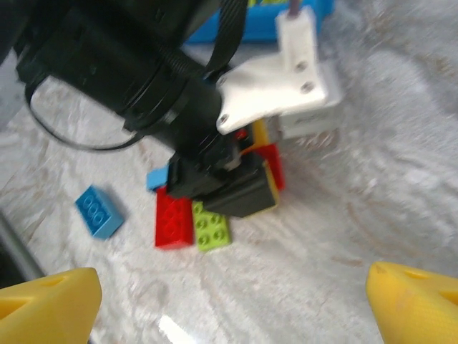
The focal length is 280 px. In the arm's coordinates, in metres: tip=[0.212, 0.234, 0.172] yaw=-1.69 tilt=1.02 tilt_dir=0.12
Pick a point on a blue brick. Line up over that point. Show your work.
Blue brick: at (102, 218)
Where the gripper would land: (306, 310)
Offset right in the image ≈ -0.207 m
Offset up in the image ≈ 0.101 m
Image right, in the arm's axes = (cos(yaw), sin(yaw)) = (cos(-1.69), sin(-1.69)) = (-0.119, -0.993)
Image up, in the arm's axes = (-sin(yaw), cos(yaw)) = (0.993, -0.119)
Move = offset right · image right + offset up · image up = -0.207 · (-0.119, -0.993) + 0.101 · (0.993, -0.119) = (0.125, 0.194) m
New position = tip + move = (0.212, 0.234) + (0.125, 0.194) = (0.337, 0.428) m
Length of the move = √(0.125² + 0.194²) = 0.231 m
Lined up before the move (within 0.02 m)? 0.231 ≥ 0.02, so no
